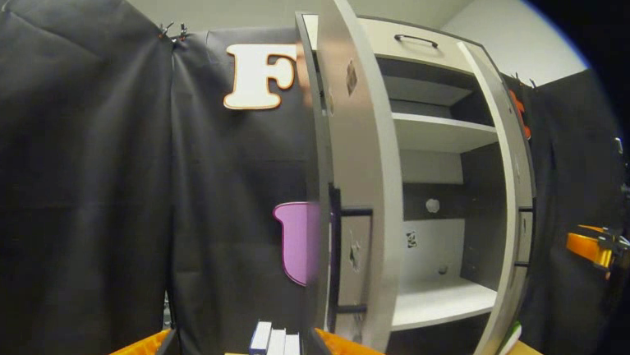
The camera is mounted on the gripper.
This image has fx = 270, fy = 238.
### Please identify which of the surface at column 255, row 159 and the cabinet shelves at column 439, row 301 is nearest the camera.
cabinet shelves at column 439, row 301

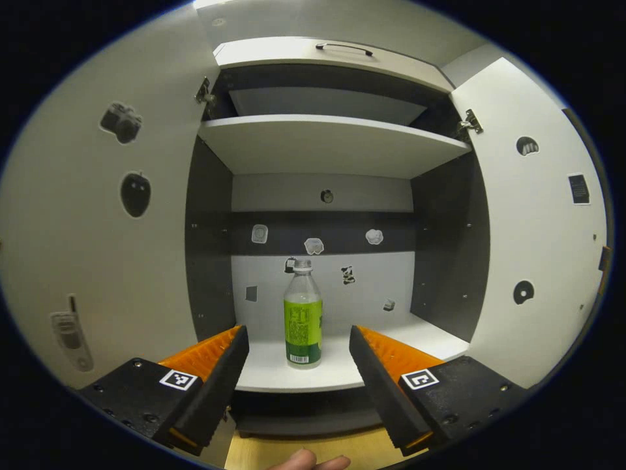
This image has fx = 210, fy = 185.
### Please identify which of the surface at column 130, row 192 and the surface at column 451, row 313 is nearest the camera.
surface at column 130, row 192

